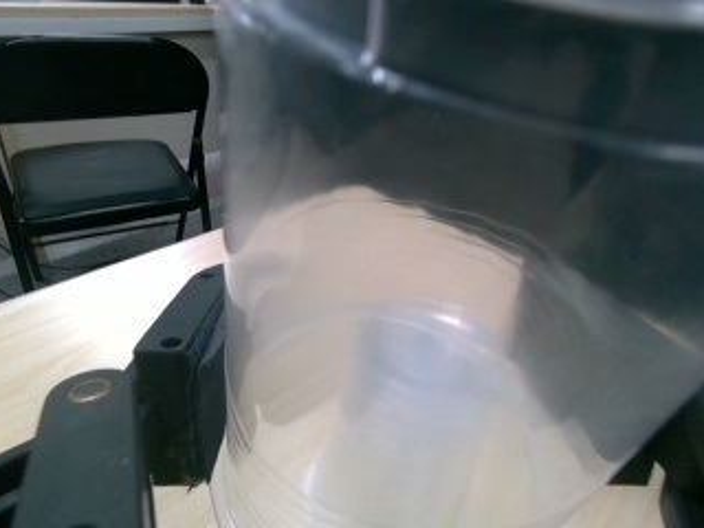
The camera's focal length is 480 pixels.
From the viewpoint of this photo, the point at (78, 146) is 1.232m away.
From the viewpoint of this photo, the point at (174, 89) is 0.968m away.
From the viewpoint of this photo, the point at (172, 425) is 0.073m away.
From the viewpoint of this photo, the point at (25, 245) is 1.001m away.
